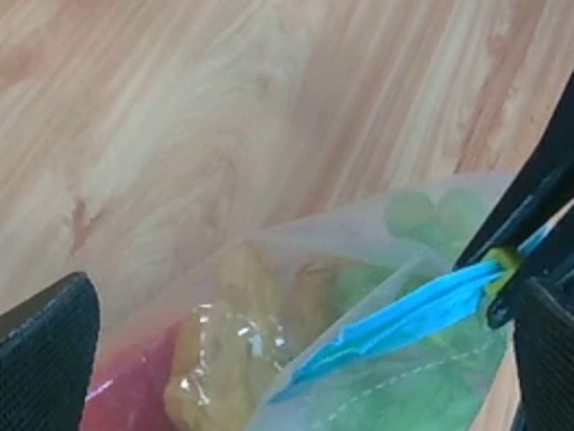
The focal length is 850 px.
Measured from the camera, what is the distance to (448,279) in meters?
0.184

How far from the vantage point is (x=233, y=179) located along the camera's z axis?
367 mm

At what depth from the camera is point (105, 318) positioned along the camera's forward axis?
32.6cm

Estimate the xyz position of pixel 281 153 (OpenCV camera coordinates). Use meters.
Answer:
(-0.002, -0.028, 0.380)

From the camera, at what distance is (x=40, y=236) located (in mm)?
329

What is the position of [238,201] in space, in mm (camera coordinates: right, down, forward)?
(-21, -6, 364)

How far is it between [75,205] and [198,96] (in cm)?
7.6

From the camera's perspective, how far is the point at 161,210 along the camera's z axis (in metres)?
0.350

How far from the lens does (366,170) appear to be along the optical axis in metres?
0.392

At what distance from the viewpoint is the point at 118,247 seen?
339mm

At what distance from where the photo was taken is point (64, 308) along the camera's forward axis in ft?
0.435

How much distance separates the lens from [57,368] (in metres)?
0.128

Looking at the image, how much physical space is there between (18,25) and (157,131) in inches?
2.90

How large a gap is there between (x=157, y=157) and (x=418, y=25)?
164 mm

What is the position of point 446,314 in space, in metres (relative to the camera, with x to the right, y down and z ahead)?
(0.035, 0.021, 0.185)

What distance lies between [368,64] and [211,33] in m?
0.079
